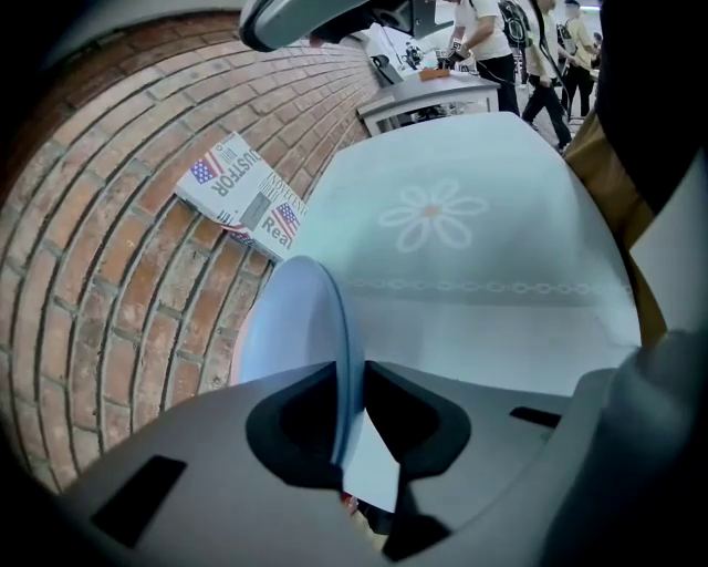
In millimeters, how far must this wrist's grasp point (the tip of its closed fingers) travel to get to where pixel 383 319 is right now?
97

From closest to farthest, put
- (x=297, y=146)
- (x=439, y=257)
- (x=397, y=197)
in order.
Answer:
(x=439, y=257) < (x=397, y=197) < (x=297, y=146)

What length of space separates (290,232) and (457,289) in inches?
14.57

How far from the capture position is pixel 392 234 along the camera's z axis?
0.255m

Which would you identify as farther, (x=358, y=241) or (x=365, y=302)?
(x=358, y=241)

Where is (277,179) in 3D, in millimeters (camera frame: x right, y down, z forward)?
(-178, -245, 344)

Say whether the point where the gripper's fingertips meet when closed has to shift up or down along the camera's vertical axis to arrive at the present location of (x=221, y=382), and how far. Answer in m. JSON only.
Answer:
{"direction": "down", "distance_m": 0.155}

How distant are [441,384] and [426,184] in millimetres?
318

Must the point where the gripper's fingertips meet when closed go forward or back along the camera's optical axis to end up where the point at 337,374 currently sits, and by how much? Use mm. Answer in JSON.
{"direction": "back", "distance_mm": 22}

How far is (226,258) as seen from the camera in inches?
11.49

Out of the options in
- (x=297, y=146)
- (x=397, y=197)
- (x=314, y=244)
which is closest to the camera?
(x=397, y=197)

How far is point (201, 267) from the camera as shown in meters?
0.251

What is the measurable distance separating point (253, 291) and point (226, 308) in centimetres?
7.2

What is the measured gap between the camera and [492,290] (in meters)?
0.153

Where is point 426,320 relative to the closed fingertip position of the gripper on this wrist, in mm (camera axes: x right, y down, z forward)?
(75, -11, 66)

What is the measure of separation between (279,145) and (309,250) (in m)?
0.344

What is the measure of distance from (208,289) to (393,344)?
1.101 ft

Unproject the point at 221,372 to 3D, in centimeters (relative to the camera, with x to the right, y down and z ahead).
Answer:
(-26.9, 18.6, 27.1)

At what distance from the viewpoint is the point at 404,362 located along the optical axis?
167 millimetres

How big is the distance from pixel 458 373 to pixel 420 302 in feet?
0.285

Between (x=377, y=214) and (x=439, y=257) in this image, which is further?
(x=377, y=214)

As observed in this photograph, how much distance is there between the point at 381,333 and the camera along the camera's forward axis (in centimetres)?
19.4

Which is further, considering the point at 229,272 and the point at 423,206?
the point at 229,272

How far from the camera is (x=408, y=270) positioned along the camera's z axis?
214 millimetres

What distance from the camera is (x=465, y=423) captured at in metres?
0.038

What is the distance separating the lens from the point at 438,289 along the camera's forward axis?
0.185 meters

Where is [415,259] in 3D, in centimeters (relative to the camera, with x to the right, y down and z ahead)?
(8.5, -3.1, 21.6)
